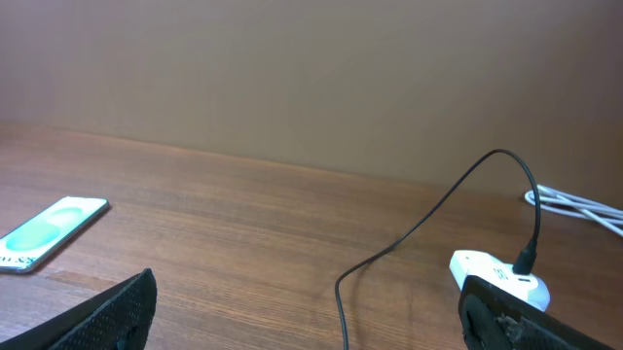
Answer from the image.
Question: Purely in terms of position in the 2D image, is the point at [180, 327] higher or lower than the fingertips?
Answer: lower

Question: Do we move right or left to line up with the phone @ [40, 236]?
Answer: left

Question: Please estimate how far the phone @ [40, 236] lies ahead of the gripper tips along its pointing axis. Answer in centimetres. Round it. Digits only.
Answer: 24

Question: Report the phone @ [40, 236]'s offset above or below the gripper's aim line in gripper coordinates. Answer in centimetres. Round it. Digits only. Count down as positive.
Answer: 15

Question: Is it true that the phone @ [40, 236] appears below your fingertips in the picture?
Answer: no

